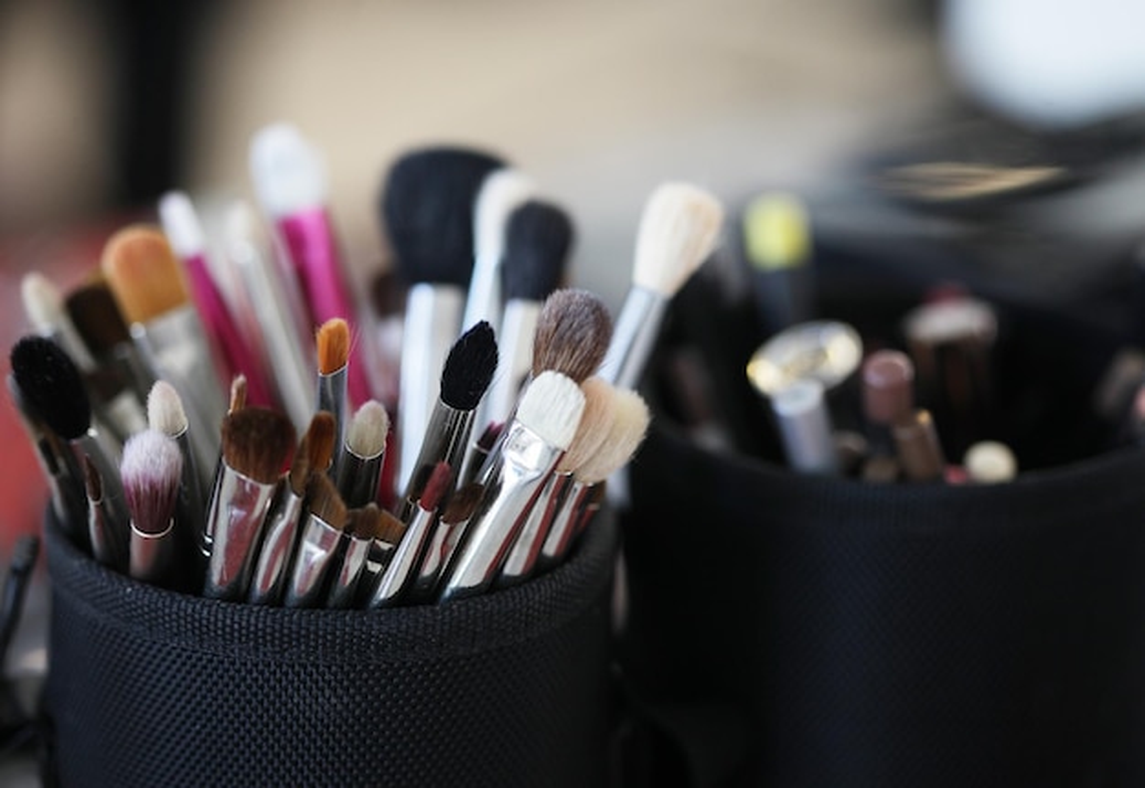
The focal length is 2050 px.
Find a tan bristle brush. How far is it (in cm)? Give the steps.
Position in the image: (167, 328)
Endpoints: (125, 227), (213, 463)
Size in pixels = sqrt((213 - 125)^2 + (463 - 227)^2) = 252 px
Actual size: about 5.1 cm
Distance = focal length * actual size / size in pixels = 2050 * 5.1 / 252 = 41.5 cm
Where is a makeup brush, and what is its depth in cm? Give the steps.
Position in the image: (428, 271)
Endpoints: (399, 490), (443, 147)
Size in pixels = sqrt((443 - 399)^2 + (490 - 147)^2) = 346 px
Actual size: about 7.5 cm
Distance = focal length * actual size / size in pixels = 2050 * 7.5 / 346 = 44.4 cm
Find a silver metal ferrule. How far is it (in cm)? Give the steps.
Position in the image: (500, 512)
Endpoints: (456, 598), (538, 436)
Size in pixels = sqrt((538 - 456)^2 + (598 - 436)^2) = 182 px
Actual size: about 3.3 cm
Distance = focal length * actual size / size in pixels = 2050 * 3.3 / 182 = 37.2 cm
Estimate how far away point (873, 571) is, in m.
0.411
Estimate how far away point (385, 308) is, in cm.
47.2
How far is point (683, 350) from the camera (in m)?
0.504
